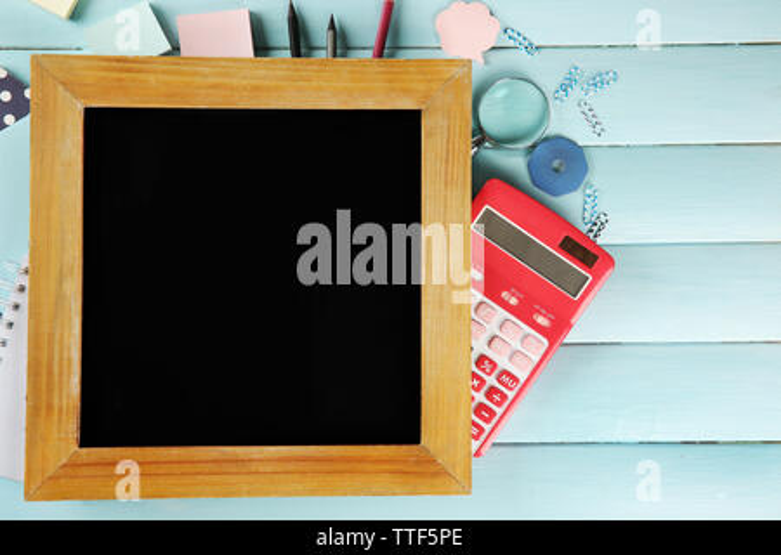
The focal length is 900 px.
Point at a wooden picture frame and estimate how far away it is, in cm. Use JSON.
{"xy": [66, 278], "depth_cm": 64.5}
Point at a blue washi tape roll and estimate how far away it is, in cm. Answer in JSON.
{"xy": [557, 165], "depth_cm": 80.5}
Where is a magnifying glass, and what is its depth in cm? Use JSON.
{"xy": [511, 115], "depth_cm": 80.1}
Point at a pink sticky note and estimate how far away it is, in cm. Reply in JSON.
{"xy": [216, 35], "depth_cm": 79.3}
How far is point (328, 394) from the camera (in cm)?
66.5
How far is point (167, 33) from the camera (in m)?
0.802
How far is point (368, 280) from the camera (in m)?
0.663
